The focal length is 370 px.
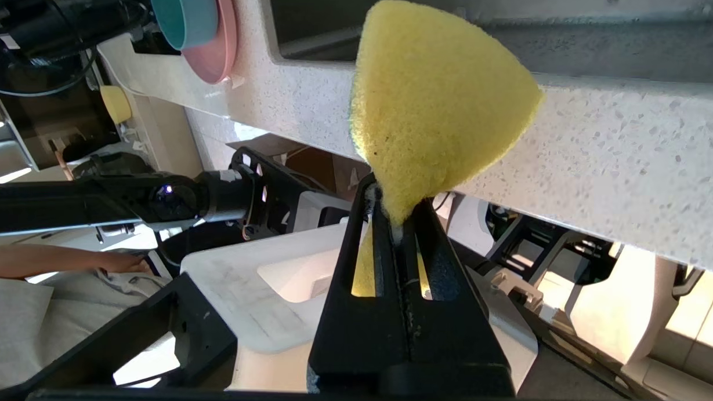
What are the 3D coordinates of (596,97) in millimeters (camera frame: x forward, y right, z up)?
(224, 143, 62)

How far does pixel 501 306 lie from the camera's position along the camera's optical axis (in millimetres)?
385

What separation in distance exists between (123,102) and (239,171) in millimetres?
751

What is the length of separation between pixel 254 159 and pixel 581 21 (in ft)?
1.659

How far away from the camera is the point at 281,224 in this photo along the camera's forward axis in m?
0.616

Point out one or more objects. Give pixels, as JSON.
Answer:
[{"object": "sponge", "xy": [440, 96]}]

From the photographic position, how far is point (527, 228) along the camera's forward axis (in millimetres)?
956

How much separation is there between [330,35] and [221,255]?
13.06 inches

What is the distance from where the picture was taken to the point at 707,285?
0.976 meters

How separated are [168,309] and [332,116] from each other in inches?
9.88

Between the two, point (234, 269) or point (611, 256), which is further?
point (611, 256)

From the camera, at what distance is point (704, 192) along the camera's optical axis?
0.204 meters

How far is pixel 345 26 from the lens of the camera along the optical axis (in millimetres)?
526

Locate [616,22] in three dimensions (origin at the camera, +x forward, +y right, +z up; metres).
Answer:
(0.357, 0.247, 0.169)

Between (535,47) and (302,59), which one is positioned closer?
(535,47)

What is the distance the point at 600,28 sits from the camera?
1.143 feet

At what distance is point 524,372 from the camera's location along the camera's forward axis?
1.121 feet

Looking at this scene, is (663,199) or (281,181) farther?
(281,181)
